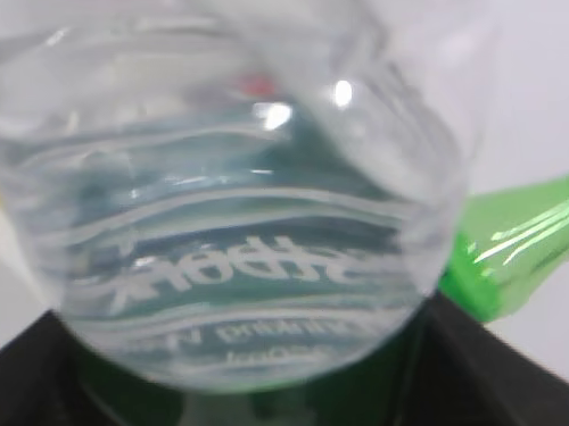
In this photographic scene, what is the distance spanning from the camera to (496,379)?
7.9 centimetres

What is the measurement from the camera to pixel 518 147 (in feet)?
1.224

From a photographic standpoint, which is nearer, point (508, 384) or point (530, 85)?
point (508, 384)

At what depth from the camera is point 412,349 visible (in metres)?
0.100

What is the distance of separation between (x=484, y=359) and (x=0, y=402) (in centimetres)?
6.7

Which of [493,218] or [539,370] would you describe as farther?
[493,218]

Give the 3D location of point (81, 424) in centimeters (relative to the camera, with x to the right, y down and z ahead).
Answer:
(-3.4, 3.5, 9.4)

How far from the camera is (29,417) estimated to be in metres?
0.072

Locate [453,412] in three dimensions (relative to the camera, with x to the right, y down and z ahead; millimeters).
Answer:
(24, 29, 84)

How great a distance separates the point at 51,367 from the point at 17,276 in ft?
0.574

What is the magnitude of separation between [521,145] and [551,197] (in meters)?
0.105

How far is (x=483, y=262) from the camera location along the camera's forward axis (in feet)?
0.900

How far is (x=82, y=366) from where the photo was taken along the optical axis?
93 millimetres

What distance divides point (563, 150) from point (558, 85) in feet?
0.139

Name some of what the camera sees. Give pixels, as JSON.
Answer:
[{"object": "bottle", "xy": [234, 191]}]

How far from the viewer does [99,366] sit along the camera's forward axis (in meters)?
0.101

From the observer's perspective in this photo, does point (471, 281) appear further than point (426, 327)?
Yes

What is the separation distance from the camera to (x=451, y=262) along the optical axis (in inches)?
11.02
